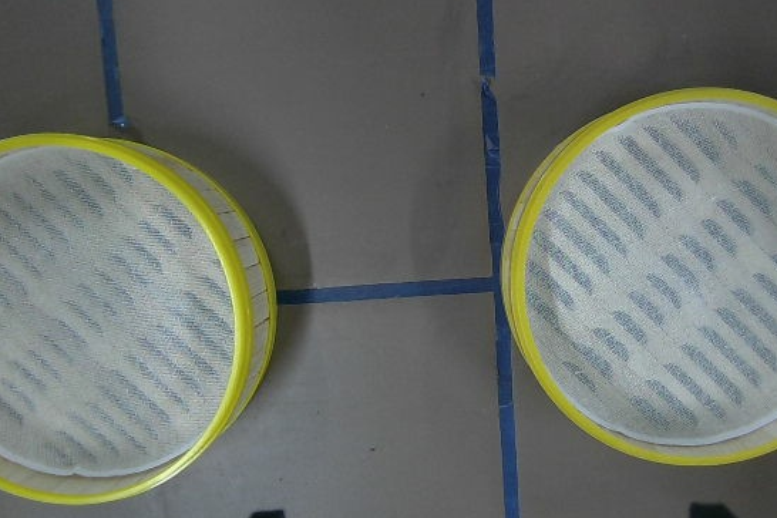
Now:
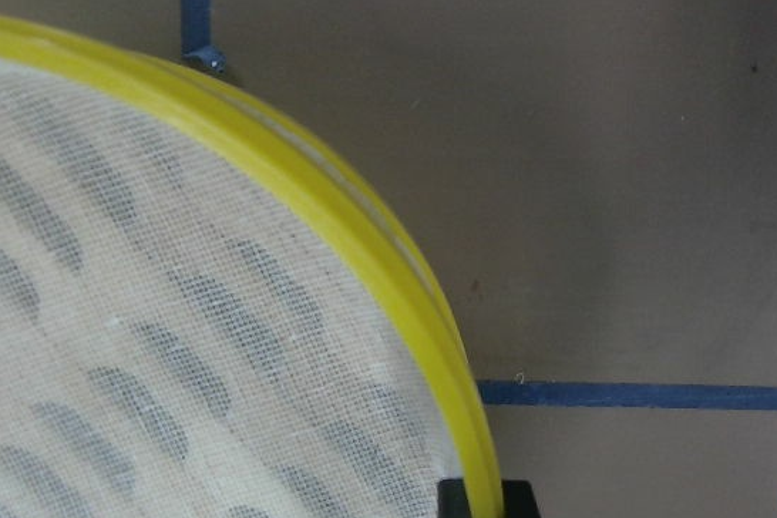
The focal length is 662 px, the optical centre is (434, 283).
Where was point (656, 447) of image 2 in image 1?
[406, 322]
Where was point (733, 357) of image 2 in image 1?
[442, 262]
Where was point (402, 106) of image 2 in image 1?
[228, 135]
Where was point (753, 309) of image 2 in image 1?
[448, 232]
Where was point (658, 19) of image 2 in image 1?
[362, 73]
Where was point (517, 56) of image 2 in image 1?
[288, 102]
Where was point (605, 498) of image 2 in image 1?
[380, 357]
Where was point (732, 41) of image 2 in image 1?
[406, 81]
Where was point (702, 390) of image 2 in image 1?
[427, 284]
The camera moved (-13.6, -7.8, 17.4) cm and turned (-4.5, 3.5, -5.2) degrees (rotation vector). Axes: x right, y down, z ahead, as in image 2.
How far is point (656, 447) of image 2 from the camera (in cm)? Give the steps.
In image 1: (406, 322)
Lens distortion: small
Corrected for the turn = (406, 322) rotated by (4.5, -3.5, 5.2) degrees = (364, 266)
Disparity in x = 364 - 656 = -292 px
Pixels from centre = 364 - 434 = -70 px
Depth = (focal length * move right - pixels from centre * move ahead) / disparity = (662 * (-13.6) - (-70) * 17.4) / (-292) = (-9003.2 - (-1218)) / (-292) = -7785.2 / (-292) = 26.7 cm
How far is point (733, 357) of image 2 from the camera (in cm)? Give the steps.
In image 1: (442, 262)
Lens distortion: small
Corrected for the turn = (442, 262) rotated by (4.5, -3.5, 5.2) degrees = (406, 209)
Disparity in x = 406 - 733 = -327 px
Pixels from centre = 406 - 434 = -28 px
Depth = (focal length * move right - pixels from centre * move ahead) / disparity = (662 * (-13.6) - (-28) * 17.4) / (-327) = (-9003.2 - (-487.2)) / (-327) = -8516 / (-327) = 26.0 cm
